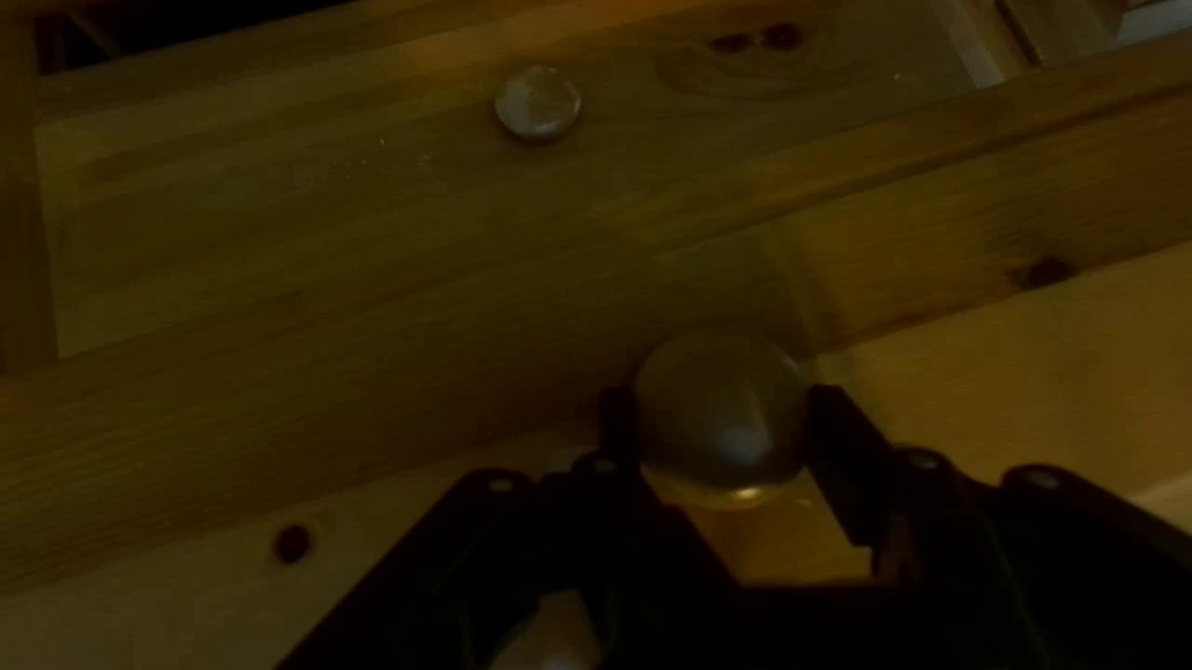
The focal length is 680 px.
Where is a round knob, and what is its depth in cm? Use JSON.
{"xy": [722, 414], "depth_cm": 16.0}
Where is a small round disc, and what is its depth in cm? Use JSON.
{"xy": [538, 101], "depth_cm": 35.6}
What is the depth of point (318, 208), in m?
0.351
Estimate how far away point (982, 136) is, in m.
0.211
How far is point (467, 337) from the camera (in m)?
0.183
